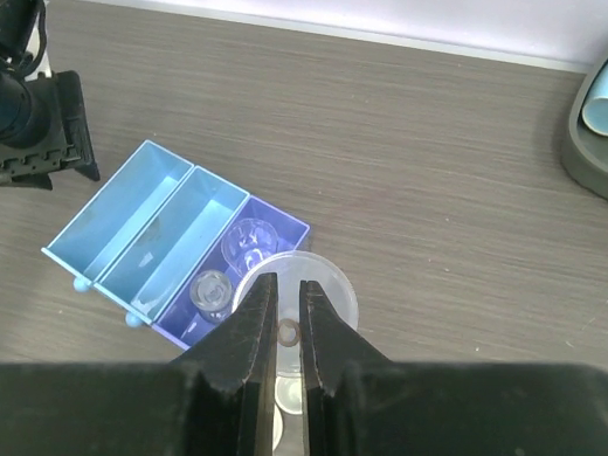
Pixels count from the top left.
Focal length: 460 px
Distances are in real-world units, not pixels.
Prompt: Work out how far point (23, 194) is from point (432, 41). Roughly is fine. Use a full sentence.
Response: In the real scene, point (23, 194) and point (432, 41) are separated by 60 cm, point to point.

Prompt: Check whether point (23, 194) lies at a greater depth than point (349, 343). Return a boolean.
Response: True

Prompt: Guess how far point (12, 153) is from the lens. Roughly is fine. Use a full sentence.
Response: The distance between the lens and point (12, 153) is 43 cm.

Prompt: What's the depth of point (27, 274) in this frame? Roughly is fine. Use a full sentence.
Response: The camera is separated from point (27, 274) by 53 cm.

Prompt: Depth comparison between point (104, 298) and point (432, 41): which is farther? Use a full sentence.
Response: Comparing how far point (104, 298) and point (432, 41) are from the camera, the farther is point (432, 41).

